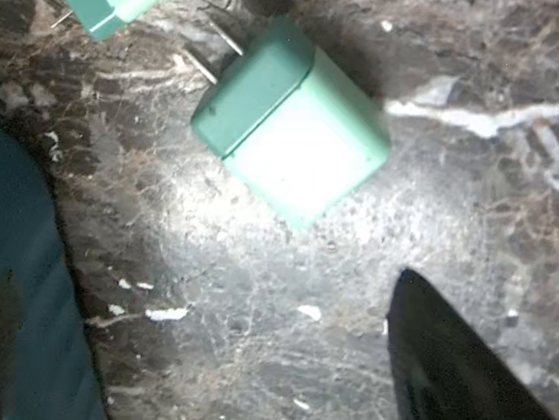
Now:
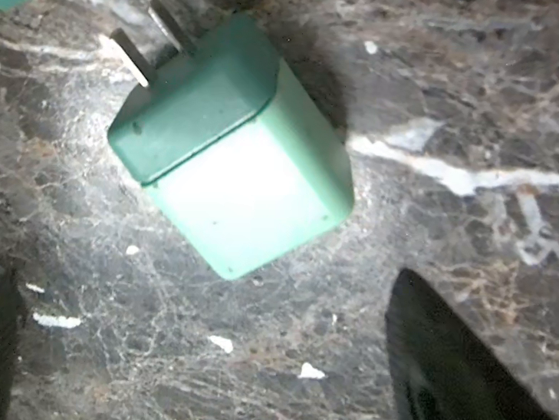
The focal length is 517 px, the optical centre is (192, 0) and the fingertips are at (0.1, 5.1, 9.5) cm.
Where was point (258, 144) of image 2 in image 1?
[306, 107]
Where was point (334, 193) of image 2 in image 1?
[374, 140]
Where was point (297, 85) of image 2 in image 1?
[333, 64]
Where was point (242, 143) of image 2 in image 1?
[293, 108]
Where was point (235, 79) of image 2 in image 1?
[279, 58]
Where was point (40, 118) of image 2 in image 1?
[134, 132]
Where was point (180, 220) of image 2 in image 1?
[254, 185]
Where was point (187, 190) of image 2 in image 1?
[257, 157]
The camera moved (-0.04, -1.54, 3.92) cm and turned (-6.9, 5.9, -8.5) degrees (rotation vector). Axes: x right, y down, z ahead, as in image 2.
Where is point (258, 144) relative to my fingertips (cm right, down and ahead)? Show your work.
In image 1: (306, 107)
Lens distortion: small
Without the rotation = (306, 107) rotated by (6.9, -5.9, 8.5) degrees = (238, 54)
Parallax in y = 54 - 144 = -90 px
Pixels from centre = 54 - 0 = 54 px
Depth = (focal length * move down - pixels from centre * move ahead) / parallax = (517 * (-1.54) - 54 * 3.92) / (-90) = (-796.18 - 211.68) / (-90) = -1007.86 / (-90) = 11.2 cm
Right of the camera ≈ 1.4 cm
Down from the camera ≈ 2.9 cm
Offset = (right, down, depth) - fingertips = (1.4, 2.9, 11.2) - (0.1, 5.1, 9.5) = (1.3, -2.2, 1.7) cm
Between the fingers? no
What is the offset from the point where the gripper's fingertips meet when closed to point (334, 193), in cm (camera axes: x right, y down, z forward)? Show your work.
In image 1: (374, 140)
Lens distortion: small
Without the rotation = (374, 140) rotated by (6.9, -5.9, 8.5) degrees = (295, 92)
Parallax in y = 92 - 193 = -101 px
Pixels from centre = 92 - 0 = 92 px
Depth = (focal length * move down - pixels from centre * move ahead) / parallax = (517 * (-1.54) - 92 * 3.92) / (-101) = (-796.18 - 360.64) / (-101) = -1156.82 / (-101) = 11.5 cm
Right of the camera ≈ 3.2 cm
Down from the camera ≈ 4.0 cm
Offset = (right, down, depth) - fingertips = (3.2, 4.0, 11.5) - (0.1, 5.1, 9.5) = (3.1, -1.1, 2.0) cm
Between the fingers? no
